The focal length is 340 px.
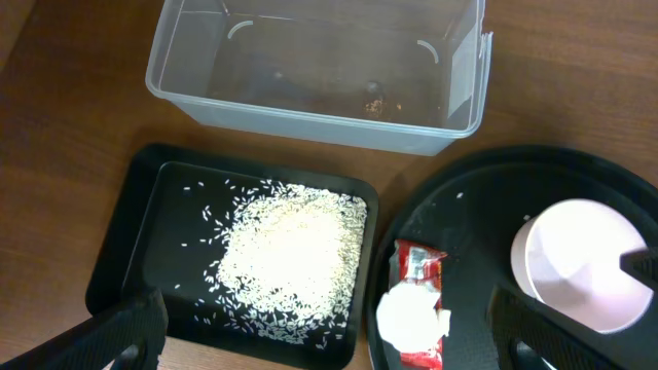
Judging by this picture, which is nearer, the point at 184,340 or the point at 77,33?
the point at 184,340

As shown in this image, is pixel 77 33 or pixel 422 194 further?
pixel 77 33

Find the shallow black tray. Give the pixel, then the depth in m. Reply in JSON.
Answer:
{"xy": [134, 236], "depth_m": 0.373}

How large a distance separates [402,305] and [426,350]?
0.050m

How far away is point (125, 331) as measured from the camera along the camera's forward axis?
0.252 feet

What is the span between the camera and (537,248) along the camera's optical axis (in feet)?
1.167

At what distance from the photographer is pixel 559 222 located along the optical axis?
13.78 inches

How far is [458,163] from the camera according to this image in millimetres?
369

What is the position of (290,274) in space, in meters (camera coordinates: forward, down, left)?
(0.363, 0.097, 0.043)

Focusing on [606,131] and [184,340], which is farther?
[606,131]

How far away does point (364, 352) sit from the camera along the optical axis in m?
0.342

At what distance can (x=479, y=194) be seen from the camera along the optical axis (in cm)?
37.5

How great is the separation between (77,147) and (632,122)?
2.212 feet

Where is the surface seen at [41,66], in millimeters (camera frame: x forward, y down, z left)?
(438, -158, 382)

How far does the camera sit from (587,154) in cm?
36.5

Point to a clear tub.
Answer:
[320, 62]

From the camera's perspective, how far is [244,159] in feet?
1.189

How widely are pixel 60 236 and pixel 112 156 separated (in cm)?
10.8

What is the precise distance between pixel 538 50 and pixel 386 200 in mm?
279
